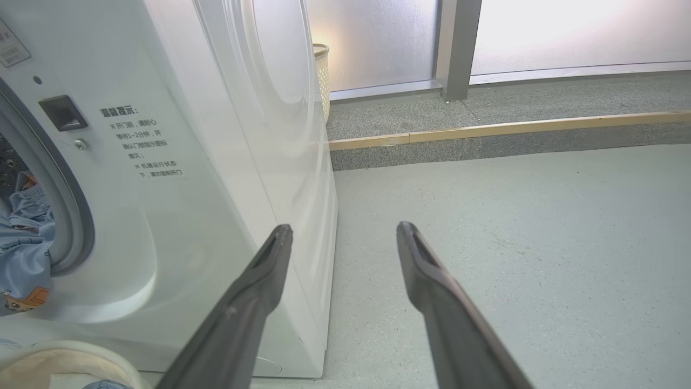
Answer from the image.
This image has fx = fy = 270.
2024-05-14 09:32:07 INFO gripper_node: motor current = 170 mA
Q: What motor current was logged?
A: The logged motor current was 170 mA.
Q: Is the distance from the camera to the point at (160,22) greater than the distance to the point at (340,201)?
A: no
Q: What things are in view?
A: Washing machine, clothes, baskets, frosted glass panels, gripper fingers
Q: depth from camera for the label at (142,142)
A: 15.9 cm
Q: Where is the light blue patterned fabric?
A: It is in the round door opening of the white machine.
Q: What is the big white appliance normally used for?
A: Washing clothes
